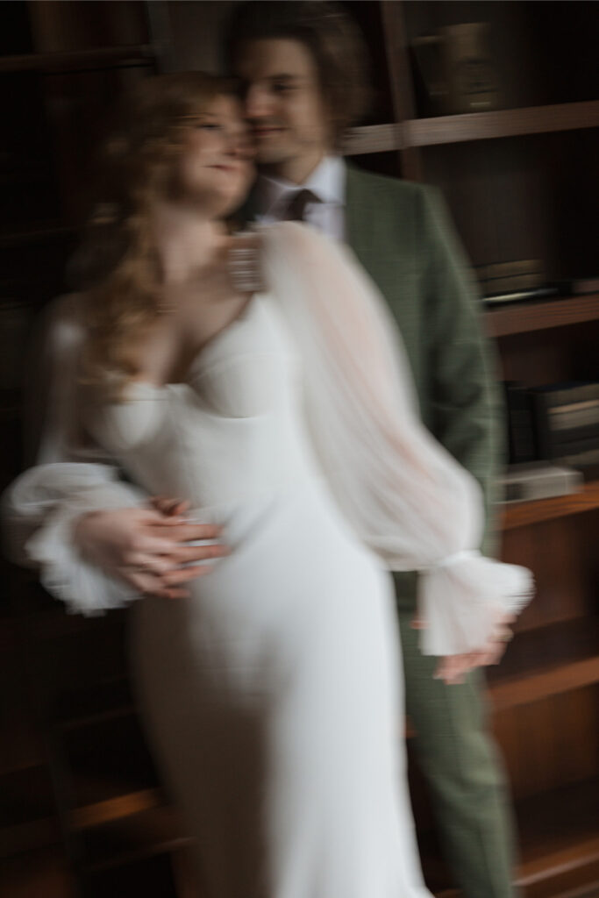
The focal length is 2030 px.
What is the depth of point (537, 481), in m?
3.309
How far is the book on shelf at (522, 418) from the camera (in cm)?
340.8
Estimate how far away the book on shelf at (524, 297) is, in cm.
334.9
